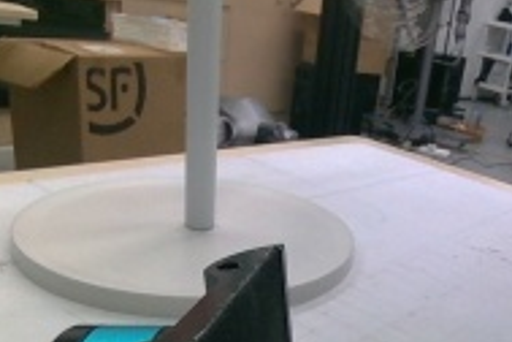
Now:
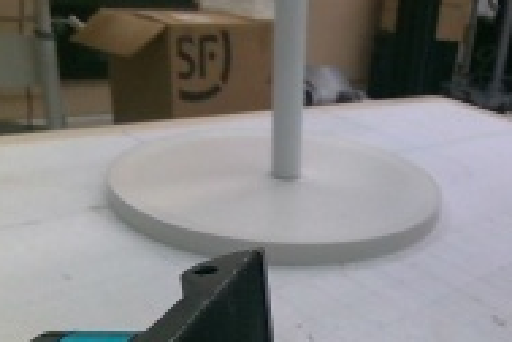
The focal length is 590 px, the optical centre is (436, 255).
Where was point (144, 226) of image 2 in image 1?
[51, 283]
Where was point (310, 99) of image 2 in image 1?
[229, 132]
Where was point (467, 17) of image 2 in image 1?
[388, 51]
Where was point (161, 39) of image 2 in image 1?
[68, 70]
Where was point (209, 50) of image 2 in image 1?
[122, 82]
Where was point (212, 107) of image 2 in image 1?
[126, 140]
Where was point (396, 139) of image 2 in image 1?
[312, 184]
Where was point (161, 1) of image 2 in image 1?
[68, 30]
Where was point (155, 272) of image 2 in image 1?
hidden
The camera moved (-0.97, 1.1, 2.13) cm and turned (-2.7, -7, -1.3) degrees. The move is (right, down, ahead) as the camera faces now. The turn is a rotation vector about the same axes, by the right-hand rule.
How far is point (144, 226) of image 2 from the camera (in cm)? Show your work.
In image 1: (51, 283)
Lens distortion: small
Corrected for the turn = (51, 283) rotated by (2.7, 7, 1.3) degrees = (147, 247)
Disparity in y = 247 - 226 = 21 px
Pixels from centre = 247 - 255 = -8 px
Depth = (focal length * move down - pixels from centre * move ahead) / disparity = (590 * 1.1 - (-8) * 2.13) / 21 = (649 - (-17.04)) / 21 = 666.04 / 21 = 31.7 cm
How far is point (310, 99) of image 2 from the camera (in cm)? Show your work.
In image 1: (229, 132)
Lens distortion: small
Corrected for the turn = (229, 132) rotated by (2.7, 7, 1.3) degrees = (308, 104)
Disparity in y = 104 - 99 = 5 px, too small to triangulate
Estimated depth ~ 262.0 cm
